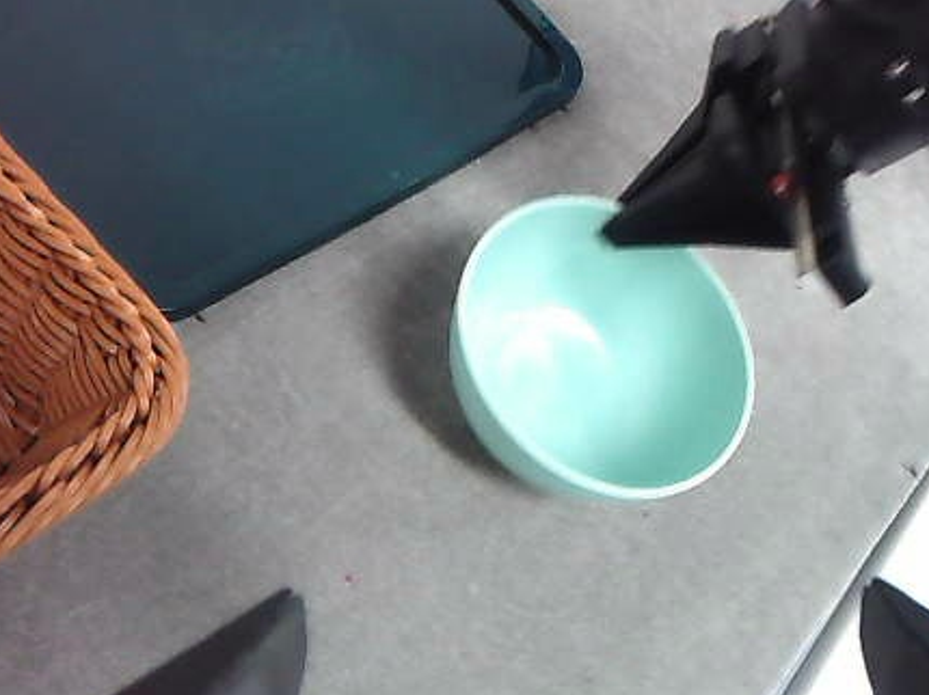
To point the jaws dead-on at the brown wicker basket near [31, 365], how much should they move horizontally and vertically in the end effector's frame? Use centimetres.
It's 17.2 cm to the left and 3.2 cm down in the gripper's frame.
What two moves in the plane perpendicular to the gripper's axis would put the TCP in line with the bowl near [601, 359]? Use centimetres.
Aligning the claw with the bowl near [601, 359] in the tool frame takes 0.5 cm to the right and 6.9 cm down.
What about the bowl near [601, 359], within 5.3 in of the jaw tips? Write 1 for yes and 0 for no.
0
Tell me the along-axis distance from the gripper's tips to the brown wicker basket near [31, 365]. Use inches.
Still 7.1 in.
